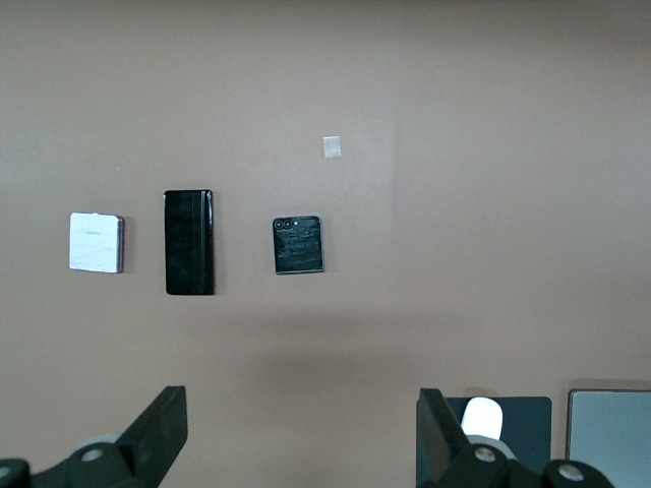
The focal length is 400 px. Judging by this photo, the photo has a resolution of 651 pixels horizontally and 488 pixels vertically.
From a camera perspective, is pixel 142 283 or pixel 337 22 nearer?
pixel 337 22

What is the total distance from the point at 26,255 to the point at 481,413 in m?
0.731

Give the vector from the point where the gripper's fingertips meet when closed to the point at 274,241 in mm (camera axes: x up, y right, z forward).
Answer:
(73, -71, 427)

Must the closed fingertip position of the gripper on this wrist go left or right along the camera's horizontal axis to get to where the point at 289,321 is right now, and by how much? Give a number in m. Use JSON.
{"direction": "left", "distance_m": 0.049}

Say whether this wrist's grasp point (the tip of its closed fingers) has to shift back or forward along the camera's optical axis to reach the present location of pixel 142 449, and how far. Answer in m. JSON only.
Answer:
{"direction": "back", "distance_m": 0.048}

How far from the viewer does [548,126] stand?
568 millimetres

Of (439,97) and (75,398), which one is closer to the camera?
(439,97)

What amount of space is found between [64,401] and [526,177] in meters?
0.790

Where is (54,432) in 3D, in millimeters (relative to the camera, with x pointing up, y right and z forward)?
(-295, -438, 625)

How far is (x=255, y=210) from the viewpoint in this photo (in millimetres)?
589

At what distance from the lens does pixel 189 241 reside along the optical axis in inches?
23.07

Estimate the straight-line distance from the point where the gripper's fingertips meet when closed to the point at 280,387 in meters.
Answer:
0.476

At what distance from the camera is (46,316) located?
23.97 inches

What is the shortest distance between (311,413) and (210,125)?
464 mm

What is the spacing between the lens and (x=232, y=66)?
570mm

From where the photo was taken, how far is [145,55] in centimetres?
57.1

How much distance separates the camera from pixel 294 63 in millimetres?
568

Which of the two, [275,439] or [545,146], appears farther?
[275,439]

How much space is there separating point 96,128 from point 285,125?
28.3 centimetres

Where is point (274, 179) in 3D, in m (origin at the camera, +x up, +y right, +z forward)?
(0.102, -0.081, 0.584)

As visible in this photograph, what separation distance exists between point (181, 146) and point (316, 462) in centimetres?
52.9

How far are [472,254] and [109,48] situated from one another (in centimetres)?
61.5

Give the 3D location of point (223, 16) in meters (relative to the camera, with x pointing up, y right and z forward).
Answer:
(0.334, -0.152, 0.564)

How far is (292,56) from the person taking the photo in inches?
22.32

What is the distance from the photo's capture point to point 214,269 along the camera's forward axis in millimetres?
598
